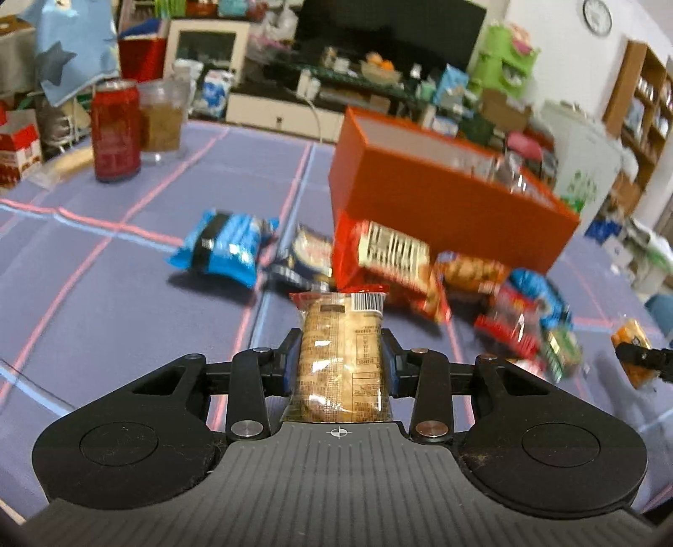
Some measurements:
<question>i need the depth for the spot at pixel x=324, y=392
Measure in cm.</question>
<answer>11 cm</answer>
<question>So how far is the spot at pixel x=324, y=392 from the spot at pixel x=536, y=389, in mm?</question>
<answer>76 mm</answer>
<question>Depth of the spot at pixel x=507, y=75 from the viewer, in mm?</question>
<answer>1527 mm</answer>
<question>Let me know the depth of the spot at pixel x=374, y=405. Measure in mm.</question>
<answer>111 mm</answer>
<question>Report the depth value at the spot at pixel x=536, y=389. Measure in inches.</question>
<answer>3 in</answer>
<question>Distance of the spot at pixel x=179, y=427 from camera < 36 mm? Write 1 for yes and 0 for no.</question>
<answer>0</answer>
